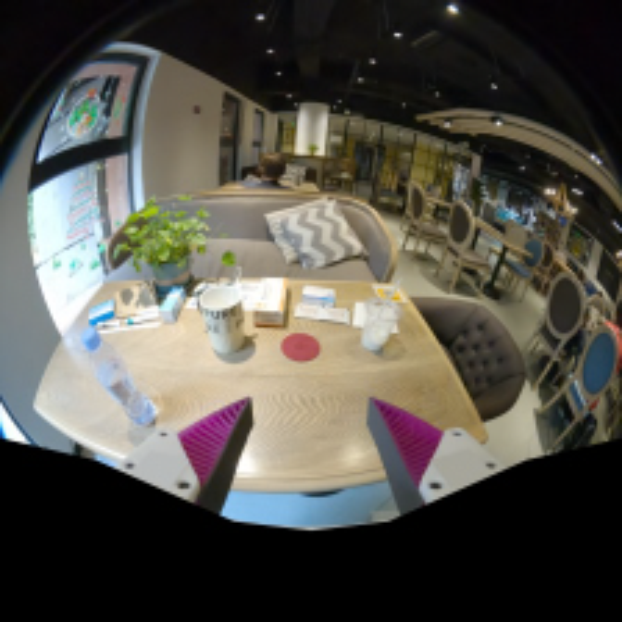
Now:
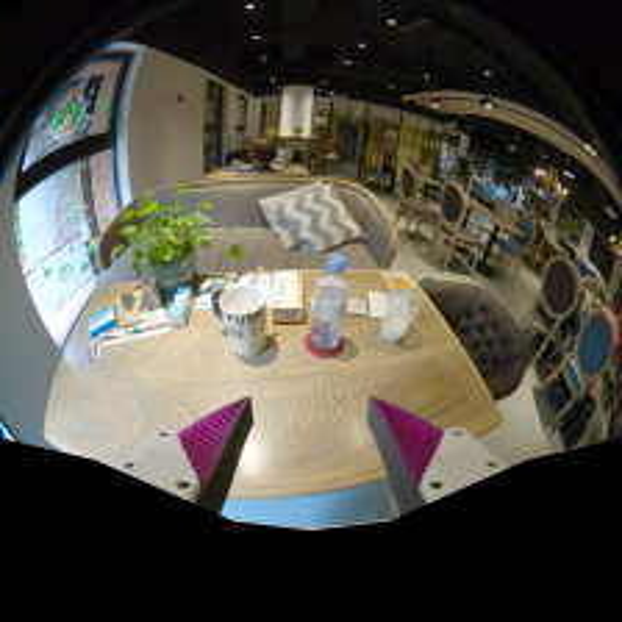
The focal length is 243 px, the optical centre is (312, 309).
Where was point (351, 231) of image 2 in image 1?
[352, 248]
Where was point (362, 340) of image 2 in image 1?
[340, 347]
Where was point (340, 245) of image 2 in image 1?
[340, 261]
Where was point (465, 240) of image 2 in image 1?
[472, 261]
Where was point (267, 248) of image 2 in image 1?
[270, 261]
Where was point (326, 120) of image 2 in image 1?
[341, 139]
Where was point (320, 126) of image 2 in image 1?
[336, 145]
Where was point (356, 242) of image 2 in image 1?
[357, 259]
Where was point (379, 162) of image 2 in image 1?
[393, 183]
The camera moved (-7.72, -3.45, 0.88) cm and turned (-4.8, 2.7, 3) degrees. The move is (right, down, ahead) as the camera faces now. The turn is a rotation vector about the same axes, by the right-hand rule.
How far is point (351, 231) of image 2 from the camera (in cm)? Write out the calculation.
Match in image 1: (352, 248)
Lens distortion: small
Corrected for the turn = (352, 248) rotated by (4.8, -2.7, -3) degrees = (337, 225)
Shift in x = 337 − 351 = -14 px
Pixels from centre = 337 − 312 = 25 px
Depth = (focal length × move right − pixels from centre × move ahead) / shift = (243 × (-7.72) − 25 × 0.88) / (-14) = (-1875.96 − 22) / (-14) = -1897.96 / (-14) = 135.6 cm
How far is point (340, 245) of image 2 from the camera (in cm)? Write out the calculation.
Match in image 1: (340, 261)
Lens distortion: small
Corrected for the turn = (340, 261) rotated by (4.8, -2.7, -3) degrees = (326, 239)
Shift in x = 326 − 340 = -14 px
Pixels from centre = 326 − 312 = 14 px
Depth = (focal length × move right − pixels from centre × move ahead) / shift = (243 × (-7.72) − 14 × 0.88) / (-14) = (-1875.96 − 12.32) / (-14) = -1888.28 / (-14) = 134.9 cm
